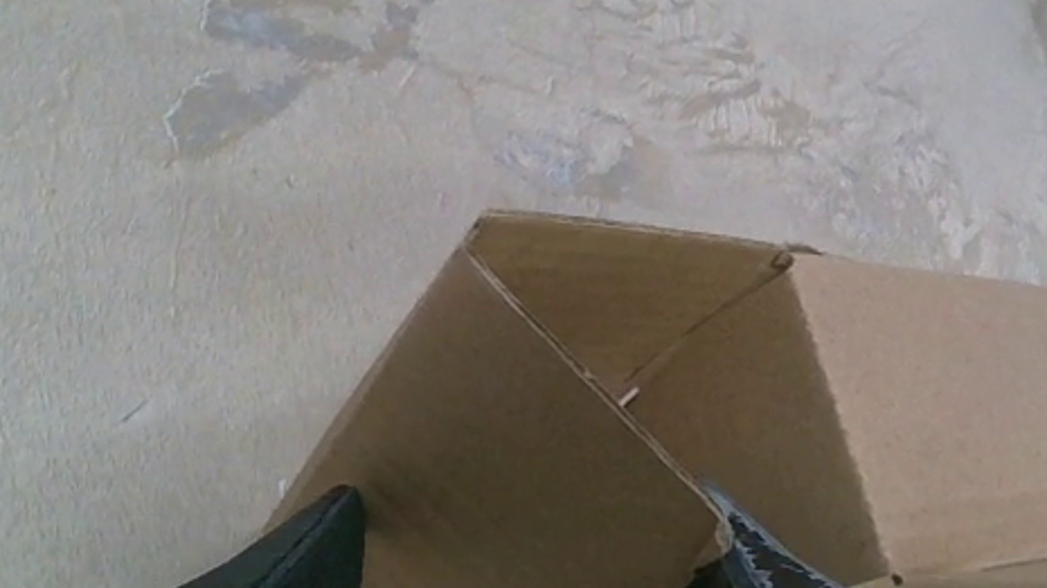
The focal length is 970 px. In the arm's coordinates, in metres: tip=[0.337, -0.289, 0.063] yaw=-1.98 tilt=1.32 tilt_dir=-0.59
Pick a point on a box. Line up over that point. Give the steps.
Box: pixel (955, 424)
Going straight down, the gripper lands at: (383, 550)
Offset right in the image ≈ 0.054 m
Offset up in the image ≈ 0.010 m
Image right, in the arm's axes = (cos(yaw), sin(yaw)) = (cos(-1.98), sin(-1.98)) = (-0.398, -0.917)
Image up, in the arm's axes = (-sin(yaw), cos(yaw)) = (0.917, -0.398)
Move = offset right × image right + offset up × image up = 0.054 × (-0.398, -0.917) + 0.010 × (0.917, -0.398) = (-0.012, -0.053) m
Goal = tip + move = (0.337, -0.289) + (-0.012, -0.053) = (0.325, -0.342) m
Distance to move = √((-0.012)² + (-0.053)²) = 0.054 m
Already lined up (within 0.02 m)? 0.054 ≥ 0.02, so no
